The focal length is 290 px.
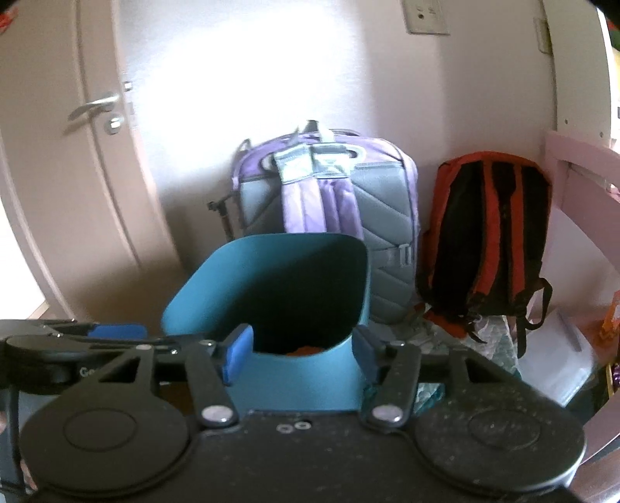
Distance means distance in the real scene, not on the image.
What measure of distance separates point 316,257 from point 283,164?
147mm

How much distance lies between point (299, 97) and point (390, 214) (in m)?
0.319

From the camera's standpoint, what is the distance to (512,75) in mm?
366

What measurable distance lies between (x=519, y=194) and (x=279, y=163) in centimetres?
44.9

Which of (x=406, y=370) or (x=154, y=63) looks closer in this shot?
(x=406, y=370)

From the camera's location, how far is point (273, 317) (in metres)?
0.497

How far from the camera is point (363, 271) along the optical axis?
34.7 centimetres

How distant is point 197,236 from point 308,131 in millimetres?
526

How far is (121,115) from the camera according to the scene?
513mm

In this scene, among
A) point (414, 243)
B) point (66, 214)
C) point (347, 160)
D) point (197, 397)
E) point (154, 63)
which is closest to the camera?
point (197, 397)

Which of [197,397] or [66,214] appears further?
[66,214]

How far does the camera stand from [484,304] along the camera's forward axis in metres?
0.506

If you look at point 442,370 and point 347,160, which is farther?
point 347,160

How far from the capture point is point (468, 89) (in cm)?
42.0

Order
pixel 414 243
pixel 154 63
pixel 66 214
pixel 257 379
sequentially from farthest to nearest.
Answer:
1. pixel 66 214
2. pixel 154 63
3. pixel 414 243
4. pixel 257 379

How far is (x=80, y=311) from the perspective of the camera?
863 millimetres

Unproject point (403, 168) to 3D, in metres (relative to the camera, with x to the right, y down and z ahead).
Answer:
(0.146, -0.139, 0.394)

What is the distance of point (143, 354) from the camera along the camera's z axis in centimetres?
7.9

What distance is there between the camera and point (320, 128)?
14.84 inches

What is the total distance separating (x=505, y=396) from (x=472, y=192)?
0.516 m

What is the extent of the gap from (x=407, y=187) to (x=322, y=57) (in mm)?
325

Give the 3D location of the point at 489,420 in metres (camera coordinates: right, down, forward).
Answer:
(0.041, 0.035, 0.047)

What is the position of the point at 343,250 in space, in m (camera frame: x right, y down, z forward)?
(0.053, -0.016, 0.397)
